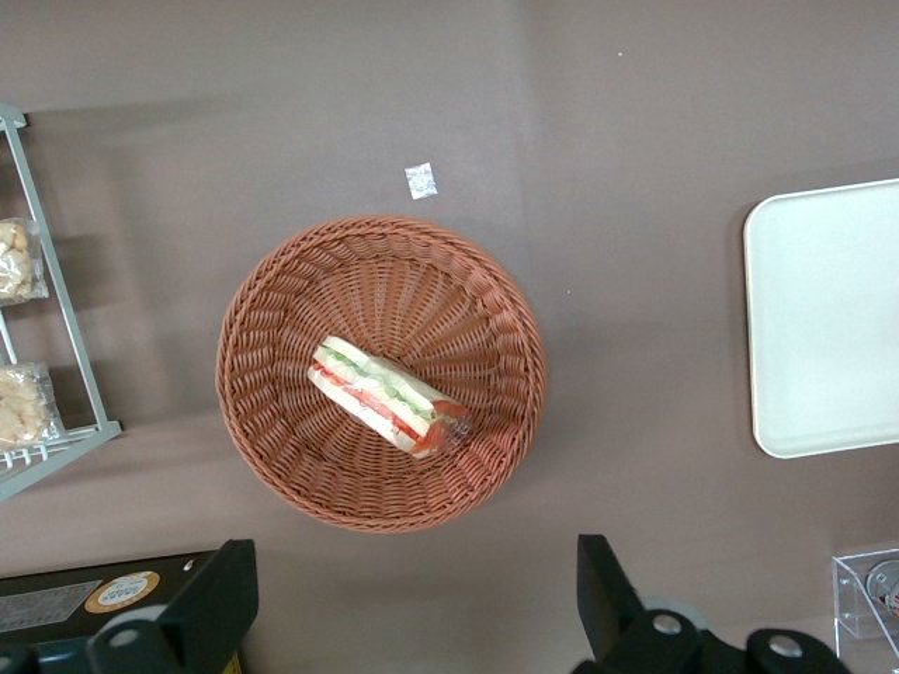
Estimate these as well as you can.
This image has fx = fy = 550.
Prompt: left or right of the gripper, the basket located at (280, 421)? Use a full sentence.
Response: To grasp the basket, the jaws have to slide left.

Prompt: Compute the distance along the gripper's forward axis from the finger tips to the basket. A rough figure will do. Use a full sentence.
Response: The forward offset of the basket from the gripper's fingertips along the tool axis is 36 cm.

